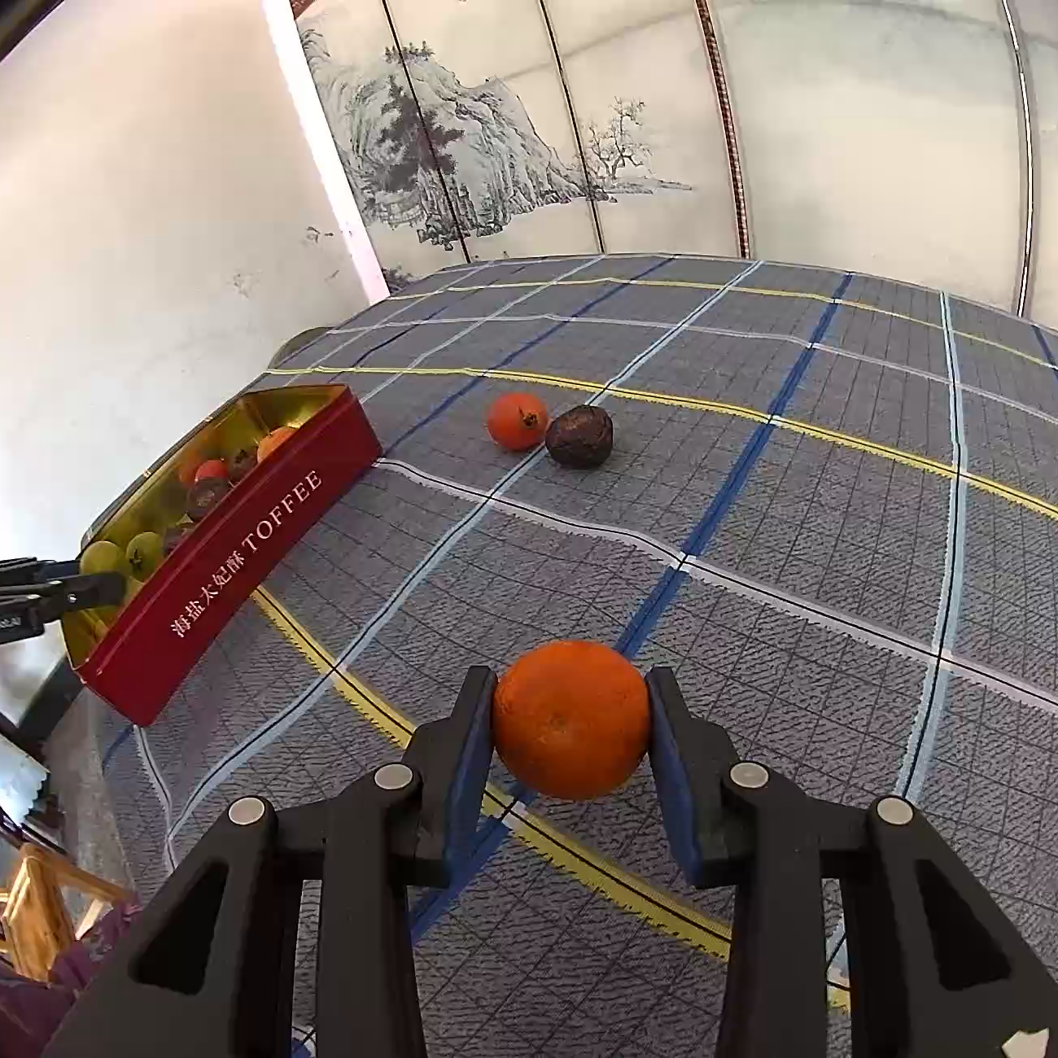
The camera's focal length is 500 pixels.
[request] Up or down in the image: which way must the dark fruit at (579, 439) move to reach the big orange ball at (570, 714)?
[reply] down
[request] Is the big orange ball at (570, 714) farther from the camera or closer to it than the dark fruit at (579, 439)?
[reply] closer
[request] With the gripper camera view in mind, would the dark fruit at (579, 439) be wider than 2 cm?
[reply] yes
